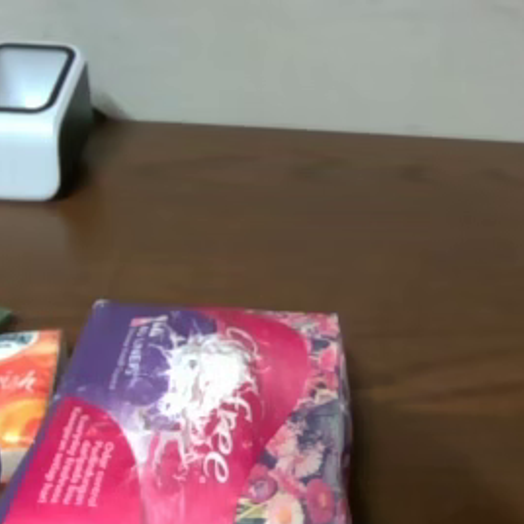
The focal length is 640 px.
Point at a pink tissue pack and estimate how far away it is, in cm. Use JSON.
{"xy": [178, 481], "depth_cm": 21.2}
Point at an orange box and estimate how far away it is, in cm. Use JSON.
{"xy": [0, 368], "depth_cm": 28.8}
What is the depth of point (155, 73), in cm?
57.2
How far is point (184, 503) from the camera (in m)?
0.206
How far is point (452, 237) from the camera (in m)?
0.460
